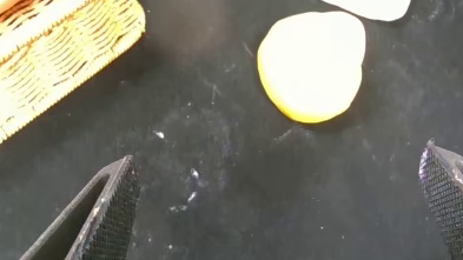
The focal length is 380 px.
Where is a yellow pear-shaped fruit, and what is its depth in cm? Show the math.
Location: (311, 50)
Edge pixels: (311, 12), (311, 122)
Size in the image = 122 − 12 = 110 px
Physical size ≈ 7.3 cm
Distance from the camera = focal length × physical size / size in the image = 380 × 7.3 / 110 = 25.2 cm
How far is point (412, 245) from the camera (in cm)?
25.8
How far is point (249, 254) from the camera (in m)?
0.245
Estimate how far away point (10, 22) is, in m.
0.268
